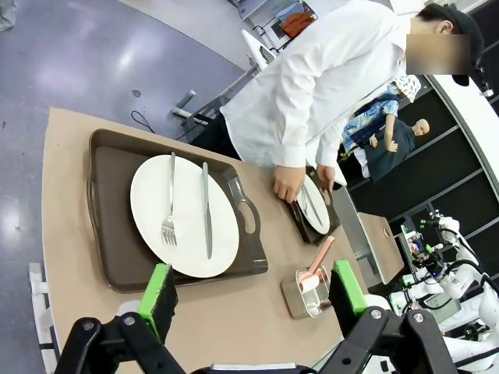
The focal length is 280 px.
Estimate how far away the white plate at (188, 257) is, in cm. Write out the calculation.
True size ≈ 25.2 cm
Edge pixels: (147, 160), (221, 272)
Apparent size = √((221 − 147)² + (272 − 160)²) = 134 px
Depth = focal length × true size ÷ apparent size = 280 × 25.2 ÷ 134 = 52.7 cm
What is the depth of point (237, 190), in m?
0.705
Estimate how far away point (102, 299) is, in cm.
34.0
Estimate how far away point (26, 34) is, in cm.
112.7
